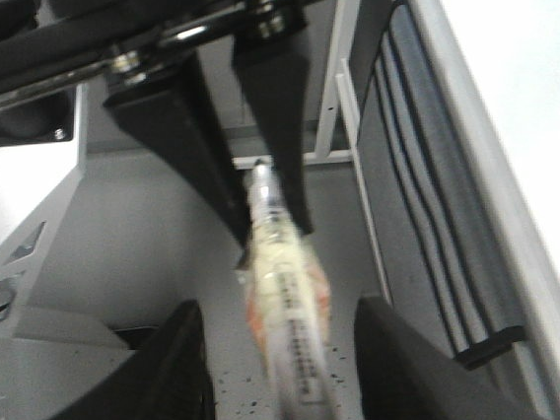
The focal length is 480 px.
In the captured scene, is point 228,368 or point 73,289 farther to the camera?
point 73,289

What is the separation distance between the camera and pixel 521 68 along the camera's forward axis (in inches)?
12.81

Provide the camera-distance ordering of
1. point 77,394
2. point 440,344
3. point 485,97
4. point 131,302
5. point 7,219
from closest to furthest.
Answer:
point 485,97, point 7,219, point 440,344, point 77,394, point 131,302

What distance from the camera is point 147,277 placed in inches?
45.70

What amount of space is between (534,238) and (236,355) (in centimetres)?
87.5

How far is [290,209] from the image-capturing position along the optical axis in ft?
0.525

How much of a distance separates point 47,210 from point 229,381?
2.338 ft

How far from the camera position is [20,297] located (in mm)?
513

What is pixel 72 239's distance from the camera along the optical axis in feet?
3.957

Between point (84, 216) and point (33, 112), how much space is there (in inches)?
34.20

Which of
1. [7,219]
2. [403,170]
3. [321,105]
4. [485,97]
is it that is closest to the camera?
[485,97]

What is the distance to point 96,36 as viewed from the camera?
5.02 inches

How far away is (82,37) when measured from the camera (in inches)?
5.01

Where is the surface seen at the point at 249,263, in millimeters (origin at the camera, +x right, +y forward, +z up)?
(-9, 151, -17)

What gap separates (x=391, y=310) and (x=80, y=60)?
0.344ft

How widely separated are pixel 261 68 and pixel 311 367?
0.249 feet

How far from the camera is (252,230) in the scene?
157 mm

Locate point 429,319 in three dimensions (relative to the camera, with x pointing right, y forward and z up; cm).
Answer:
(16.4, 53.4, -12.0)

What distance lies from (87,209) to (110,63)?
120.0cm

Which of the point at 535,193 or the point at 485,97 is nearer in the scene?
the point at 535,193

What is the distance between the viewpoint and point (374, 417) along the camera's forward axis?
0.102 metres

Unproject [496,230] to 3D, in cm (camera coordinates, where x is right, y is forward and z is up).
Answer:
(14.5, 32.5, -1.3)

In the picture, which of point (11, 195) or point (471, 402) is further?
point (11, 195)
